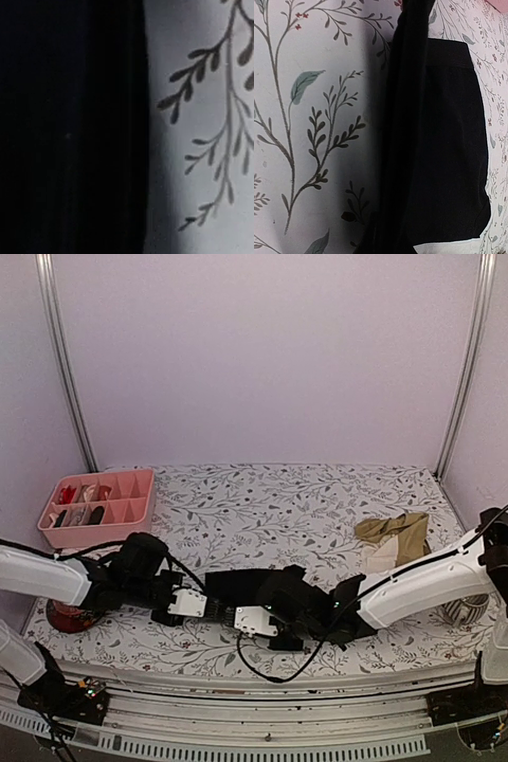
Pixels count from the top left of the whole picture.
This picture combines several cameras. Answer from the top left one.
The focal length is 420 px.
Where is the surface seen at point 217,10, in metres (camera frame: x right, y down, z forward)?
(0.029, -0.036, 0.127)

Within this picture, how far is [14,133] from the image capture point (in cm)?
14.9

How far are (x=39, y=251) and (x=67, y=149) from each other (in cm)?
3.6

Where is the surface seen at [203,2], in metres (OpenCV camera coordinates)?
(0.025, -0.039, 0.130)

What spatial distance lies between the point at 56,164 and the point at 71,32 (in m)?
0.046

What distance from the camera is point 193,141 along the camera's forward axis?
0.408 ft

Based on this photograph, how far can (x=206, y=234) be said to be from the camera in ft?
0.387

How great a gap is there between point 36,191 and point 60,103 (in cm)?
3.1

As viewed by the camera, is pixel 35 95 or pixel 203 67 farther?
pixel 35 95

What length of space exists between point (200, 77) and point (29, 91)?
0.062 meters

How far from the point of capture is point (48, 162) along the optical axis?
14.1cm

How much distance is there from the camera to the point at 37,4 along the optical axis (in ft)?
0.507

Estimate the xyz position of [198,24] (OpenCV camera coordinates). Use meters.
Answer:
(0.023, -0.032, 0.129)

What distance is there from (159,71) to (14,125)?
2.22 inches

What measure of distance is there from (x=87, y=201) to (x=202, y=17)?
2.67 inches

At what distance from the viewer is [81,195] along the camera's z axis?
13.0 cm

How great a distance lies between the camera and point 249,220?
0.113 metres

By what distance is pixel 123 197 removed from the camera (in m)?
0.129

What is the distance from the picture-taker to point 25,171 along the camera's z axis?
0.145 meters
